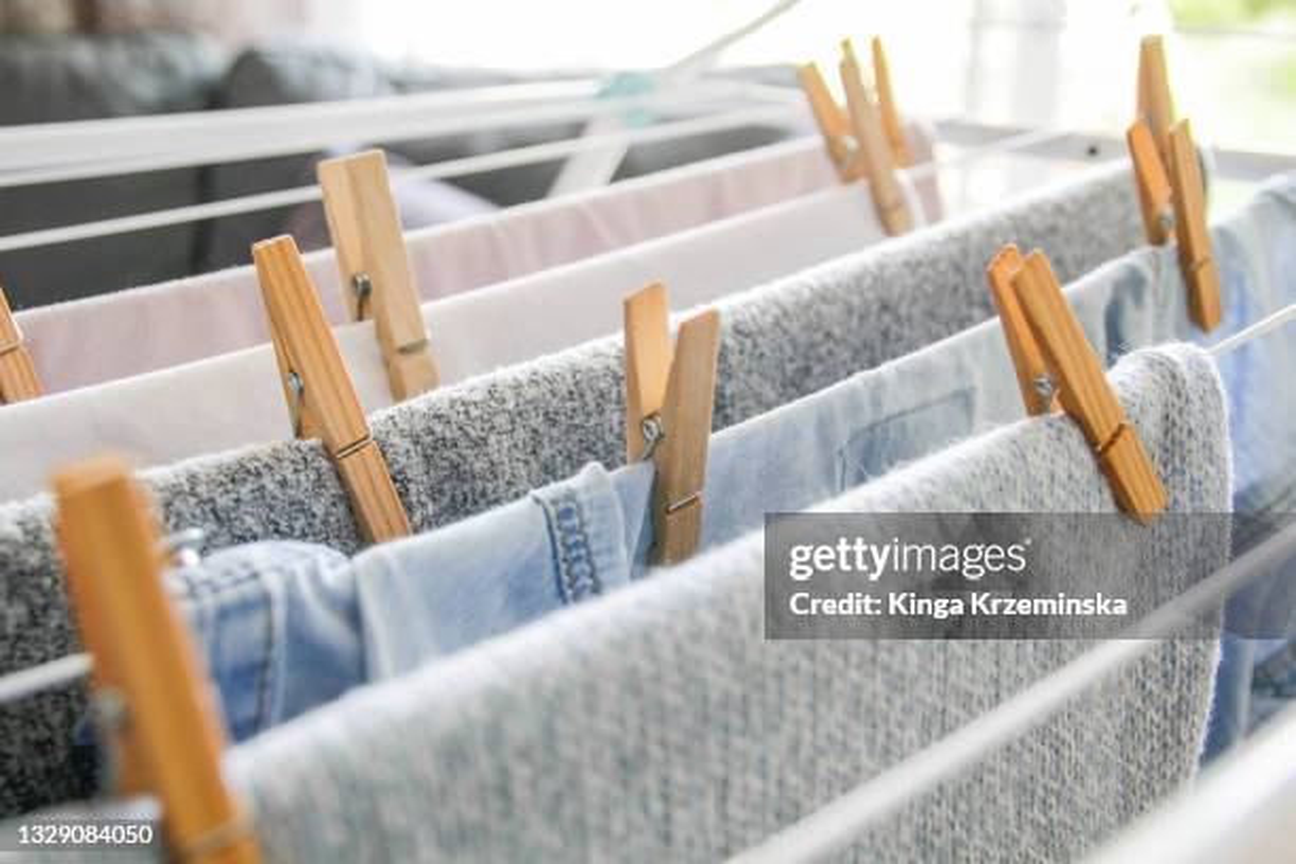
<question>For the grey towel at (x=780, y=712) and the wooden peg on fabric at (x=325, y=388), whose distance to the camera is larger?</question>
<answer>The wooden peg on fabric.</answer>
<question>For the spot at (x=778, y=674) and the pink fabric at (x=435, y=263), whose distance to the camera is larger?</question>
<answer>The pink fabric at (x=435, y=263).</answer>
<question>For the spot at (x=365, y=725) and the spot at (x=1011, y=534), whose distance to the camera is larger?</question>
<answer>The spot at (x=1011, y=534).</answer>
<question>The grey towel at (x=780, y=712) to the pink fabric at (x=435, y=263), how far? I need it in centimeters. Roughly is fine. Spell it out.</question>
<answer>Twenty-seven centimetres.</answer>
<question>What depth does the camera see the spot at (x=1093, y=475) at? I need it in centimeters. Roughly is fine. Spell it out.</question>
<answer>Forty-one centimetres.</answer>
